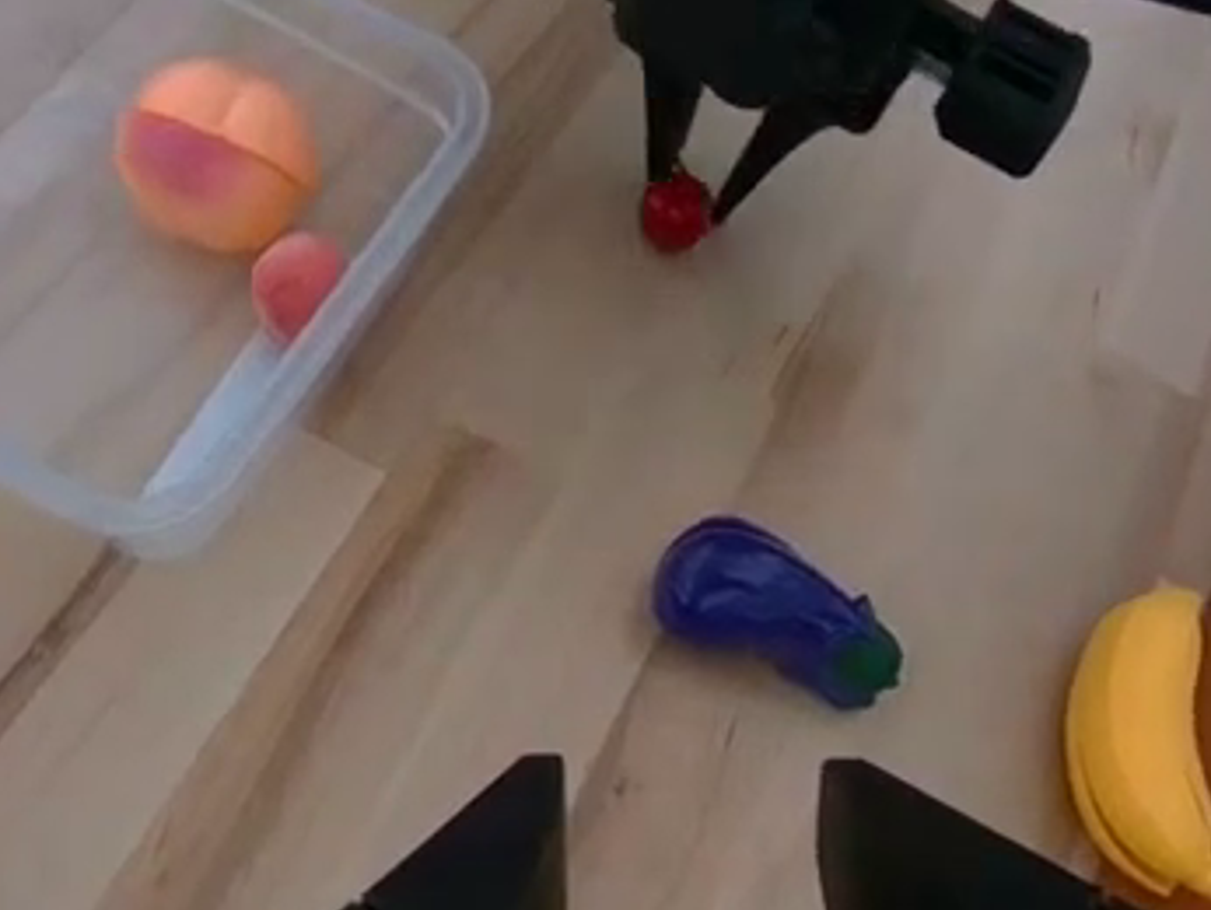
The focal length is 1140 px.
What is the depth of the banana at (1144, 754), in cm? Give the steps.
Physical size ≈ 8.6 cm
Opposite edges: (1119, 606), (1168, 896)
Size in the image = √((1168 − 1119)² + (896 − 606)²) = 294 px
Distance from the camera = focal length × physical size / size in the image = 1140 × 8.6 / 294 = 33.3 cm
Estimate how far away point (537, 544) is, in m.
0.332
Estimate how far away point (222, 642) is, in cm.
30.3
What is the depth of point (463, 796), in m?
0.302
